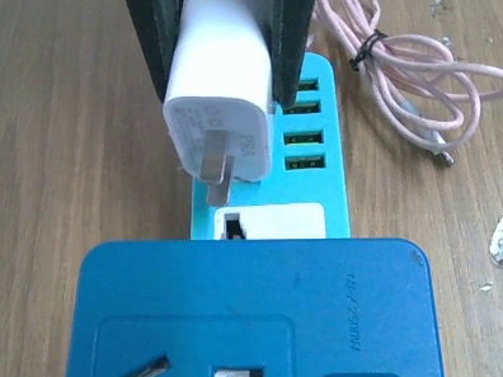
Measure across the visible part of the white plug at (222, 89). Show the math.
Real size ≈ 2.6 cm
Opposite edges: (168, 89), (271, 89)
Apparent size = 271 − 168 = 103 px
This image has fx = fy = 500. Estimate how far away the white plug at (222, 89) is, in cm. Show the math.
Distance from the camera = focal length × real size / apparent size = 500 × 2.6 / 103 = 12.6 cm
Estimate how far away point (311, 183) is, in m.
0.15
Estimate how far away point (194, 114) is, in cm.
12.5
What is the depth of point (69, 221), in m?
0.19
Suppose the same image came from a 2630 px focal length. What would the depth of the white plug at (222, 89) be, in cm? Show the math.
Distance from the camera = focal length × real size / apparent size = 2630 × 2.6 / 103 = 66.4 cm
